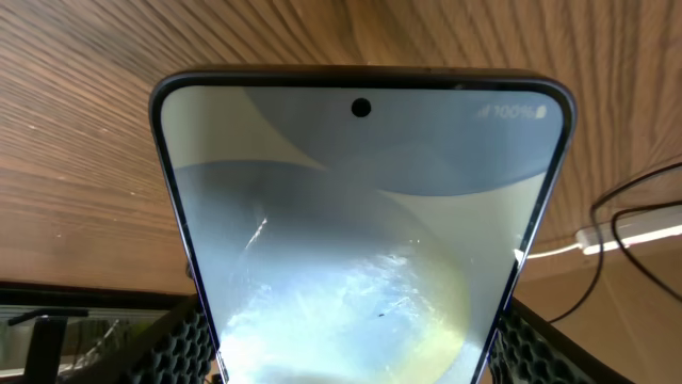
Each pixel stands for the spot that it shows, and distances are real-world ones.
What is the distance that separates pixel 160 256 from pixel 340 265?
0.26m

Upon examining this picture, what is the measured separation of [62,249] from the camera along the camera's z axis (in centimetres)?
24.9

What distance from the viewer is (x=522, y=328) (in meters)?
0.08

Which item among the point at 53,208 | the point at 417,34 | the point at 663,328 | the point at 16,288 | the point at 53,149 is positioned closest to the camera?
the point at 417,34

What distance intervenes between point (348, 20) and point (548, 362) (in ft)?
0.36

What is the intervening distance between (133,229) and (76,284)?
0.15m

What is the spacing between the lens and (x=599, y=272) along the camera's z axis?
2.551 feet

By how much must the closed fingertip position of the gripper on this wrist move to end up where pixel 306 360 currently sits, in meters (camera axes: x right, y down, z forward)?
(-0.009, 0.014, 0.002)

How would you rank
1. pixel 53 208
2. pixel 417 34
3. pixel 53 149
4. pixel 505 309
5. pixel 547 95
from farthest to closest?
pixel 53 208 → pixel 53 149 → pixel 417 34 → pixel 505 309 → pixel 547 95

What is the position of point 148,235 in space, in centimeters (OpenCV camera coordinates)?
(-14.0, 3.1, 24.9)

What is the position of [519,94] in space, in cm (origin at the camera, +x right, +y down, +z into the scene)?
(3.1, -1.7, 6.1)

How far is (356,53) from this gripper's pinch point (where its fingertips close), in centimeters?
9.2

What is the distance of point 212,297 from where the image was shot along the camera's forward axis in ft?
0.28

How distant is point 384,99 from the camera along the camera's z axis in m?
0.06

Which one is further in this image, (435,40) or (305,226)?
(435,40)

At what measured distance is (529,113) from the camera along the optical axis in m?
0.06

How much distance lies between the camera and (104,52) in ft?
0.37

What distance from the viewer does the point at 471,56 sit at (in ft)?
0.45

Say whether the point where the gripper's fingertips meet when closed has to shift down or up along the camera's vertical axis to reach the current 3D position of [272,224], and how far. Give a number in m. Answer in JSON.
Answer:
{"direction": "up", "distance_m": 0.027}

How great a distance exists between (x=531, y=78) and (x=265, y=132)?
0.160 feet

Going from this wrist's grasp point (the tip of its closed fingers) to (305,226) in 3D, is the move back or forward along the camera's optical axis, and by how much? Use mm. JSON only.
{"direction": "back", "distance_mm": 20}

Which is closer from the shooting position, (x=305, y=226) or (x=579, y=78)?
(x=305, y=226)

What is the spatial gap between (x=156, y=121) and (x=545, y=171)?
2.98 inches

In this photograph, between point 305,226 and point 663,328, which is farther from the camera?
point 663,328

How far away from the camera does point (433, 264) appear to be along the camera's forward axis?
8.0 centimetres

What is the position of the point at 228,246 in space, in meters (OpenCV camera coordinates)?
(-0.026, 0.012, 0.078)

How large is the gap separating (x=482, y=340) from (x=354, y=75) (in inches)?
3.00
